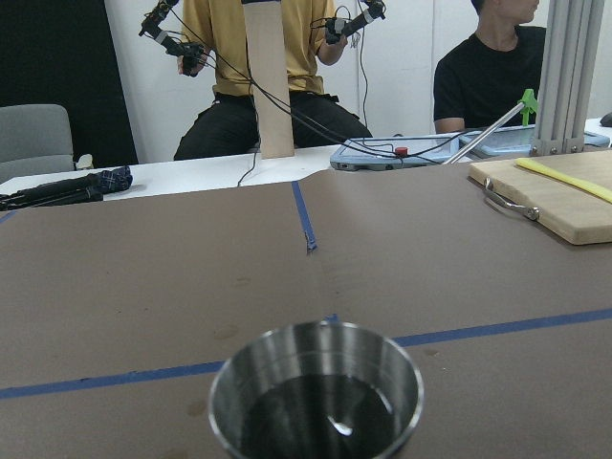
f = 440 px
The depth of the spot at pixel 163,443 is 23.5 cm.
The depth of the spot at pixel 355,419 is 11.7 cm.
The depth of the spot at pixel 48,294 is 39.9 cm.
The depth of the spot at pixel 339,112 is 149.8 cm.
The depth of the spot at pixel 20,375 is 29.6 cm.
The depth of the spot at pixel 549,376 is 25.6 cm.
